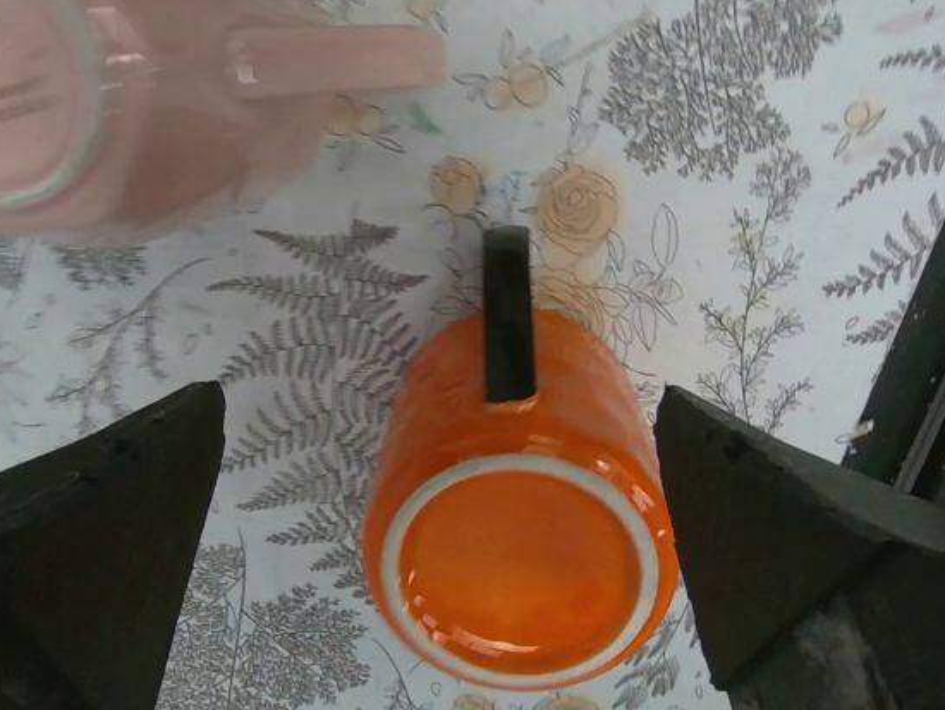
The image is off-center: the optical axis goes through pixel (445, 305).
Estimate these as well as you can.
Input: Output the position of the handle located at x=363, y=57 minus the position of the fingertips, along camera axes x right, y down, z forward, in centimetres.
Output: (-1.7, -7.6, 2.2)
